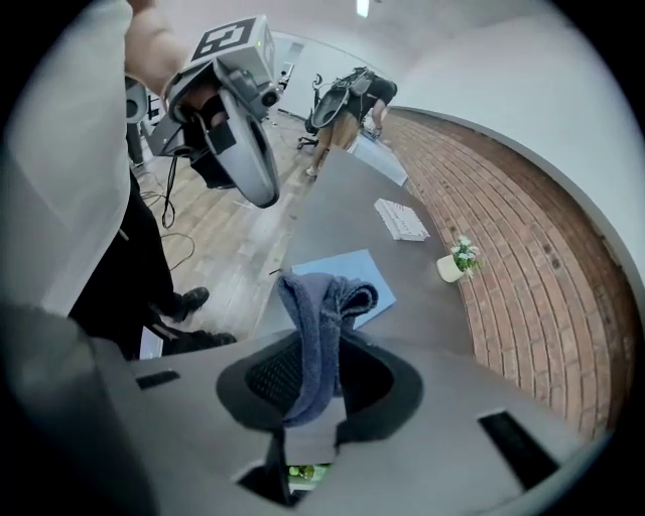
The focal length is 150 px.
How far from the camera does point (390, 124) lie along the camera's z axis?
2224 millimetres

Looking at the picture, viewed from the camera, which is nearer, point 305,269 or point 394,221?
point 305,269

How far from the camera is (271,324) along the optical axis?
22.3 cm

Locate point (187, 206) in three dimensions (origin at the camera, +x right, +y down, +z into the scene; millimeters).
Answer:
(-1112, -400, 995)

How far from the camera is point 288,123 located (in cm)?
277.2

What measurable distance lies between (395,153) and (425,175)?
3.013 ft

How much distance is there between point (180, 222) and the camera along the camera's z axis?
2.997 ft

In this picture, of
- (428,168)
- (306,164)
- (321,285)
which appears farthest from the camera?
(306,164)

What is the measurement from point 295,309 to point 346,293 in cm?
3.9

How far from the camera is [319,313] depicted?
96 millimetres

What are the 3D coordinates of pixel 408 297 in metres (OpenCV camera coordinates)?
(0.245, 0.123, 0.386)

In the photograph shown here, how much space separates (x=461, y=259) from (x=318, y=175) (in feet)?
2.063

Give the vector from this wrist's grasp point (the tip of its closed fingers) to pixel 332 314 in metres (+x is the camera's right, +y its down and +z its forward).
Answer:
(0.014, -0.013, -0.010)

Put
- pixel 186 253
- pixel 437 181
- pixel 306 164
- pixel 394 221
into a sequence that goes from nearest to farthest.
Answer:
pixel 394 221 → pixel 186 253 → pixel 437 181 → pixel 306 164

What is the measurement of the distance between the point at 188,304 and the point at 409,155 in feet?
7.633

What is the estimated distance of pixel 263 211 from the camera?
1.300 m

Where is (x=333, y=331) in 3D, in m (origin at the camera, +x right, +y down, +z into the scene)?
(0.007, 0.047, 0.088)

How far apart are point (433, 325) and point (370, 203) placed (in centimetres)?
48.6

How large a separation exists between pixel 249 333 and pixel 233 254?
547 mm

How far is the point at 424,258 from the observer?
54.9 centimetres

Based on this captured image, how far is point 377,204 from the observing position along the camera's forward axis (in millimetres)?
566

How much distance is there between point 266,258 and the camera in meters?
1.097

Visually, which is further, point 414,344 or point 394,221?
point 394,221

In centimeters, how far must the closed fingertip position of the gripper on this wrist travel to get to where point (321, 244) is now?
25.8

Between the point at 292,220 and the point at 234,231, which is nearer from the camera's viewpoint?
the point at 234,231

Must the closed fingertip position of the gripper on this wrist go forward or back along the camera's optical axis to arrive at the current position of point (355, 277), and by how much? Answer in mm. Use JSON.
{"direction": "forward", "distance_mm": 223}

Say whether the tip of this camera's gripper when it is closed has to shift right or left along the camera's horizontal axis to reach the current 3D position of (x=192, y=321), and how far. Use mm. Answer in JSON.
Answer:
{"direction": "left", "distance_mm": 742}
